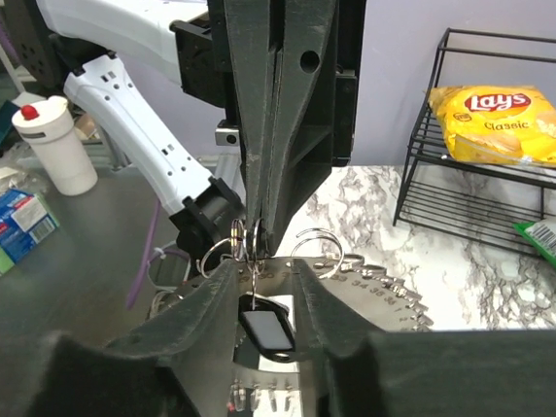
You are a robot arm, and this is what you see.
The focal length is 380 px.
Q: distance from camera to the yellow bag at [505, 114] in inches? A rough figure will do. Say it as you would aloud.
A: Twenty inches
Q: Depth comparison between pixel [337, 45] and pixel [468, 100]: which is farther?
A: Pixel [468, 100]
Q: the camera and pixel [260, 102] more than 15 inches apart? Reply YES or NO.
A: NO
Q: Please determine how far apart the yellow bag at [505, 114] and pixel [508, 89] are. Give it in inches. A rough figure will do. Say it as you would aloud.
A: Three inches
Q: Let me know the depth of pixel [521, 262]. Give it in inches. A rough figure will do. Say it as you would aloud.
A: Twenty-two inches
Q: If I drew a straight line from pixel [337, 45] to pixel [468, 100], how long would it be in inches? A rough figure will do. Say it as you would aloud.
A: Eighteen inches
